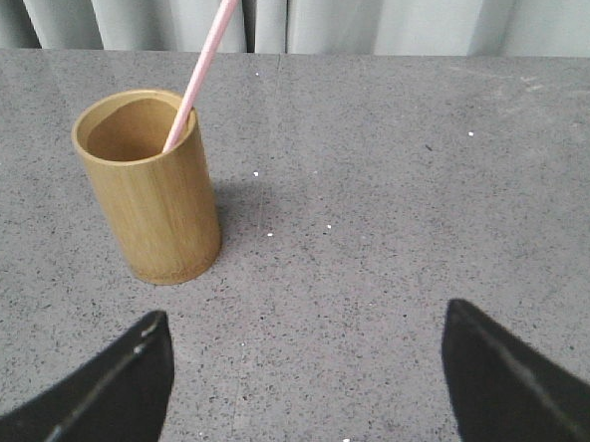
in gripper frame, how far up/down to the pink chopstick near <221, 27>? up 2.7in
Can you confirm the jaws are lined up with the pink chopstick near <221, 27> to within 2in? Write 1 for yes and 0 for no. 0
